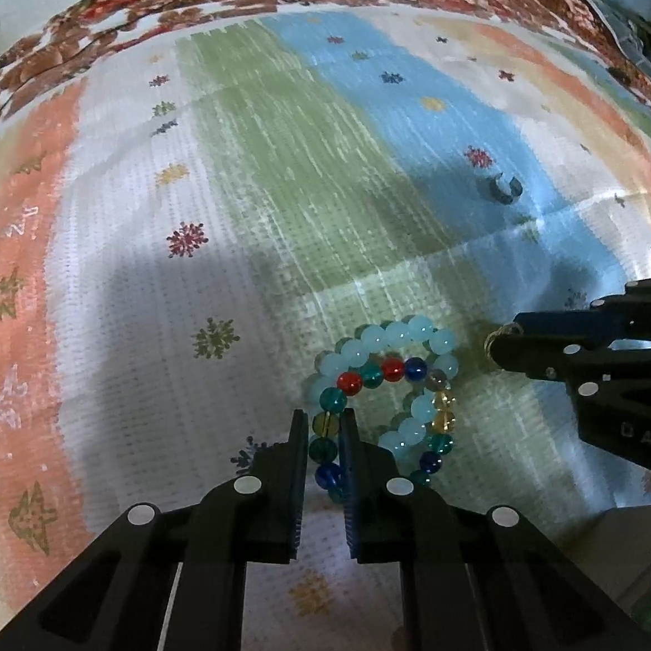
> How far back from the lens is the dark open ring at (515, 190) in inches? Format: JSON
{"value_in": 7.3}
